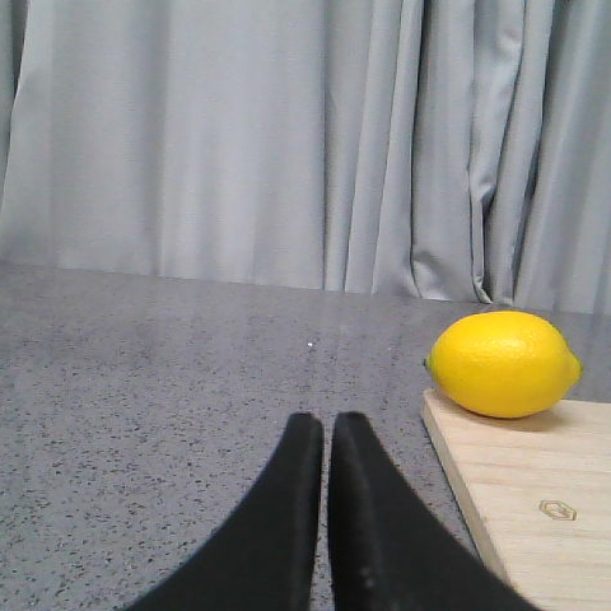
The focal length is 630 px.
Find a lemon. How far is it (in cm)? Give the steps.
Location: (503, 362)
Edge pixels: (456, 402), (551, 326)
Size in pixels = sqrt((551 - 456)**2 + (402 - 326)**2) = 122 px
Physical size ~ 7.5 cm
Distance from the camera = focal length * physical size / size in pixels = 630 * 7.5 / 122 = 38.7 cm
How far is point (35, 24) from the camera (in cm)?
66.7
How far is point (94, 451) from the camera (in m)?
0.351
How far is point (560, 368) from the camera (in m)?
0.375
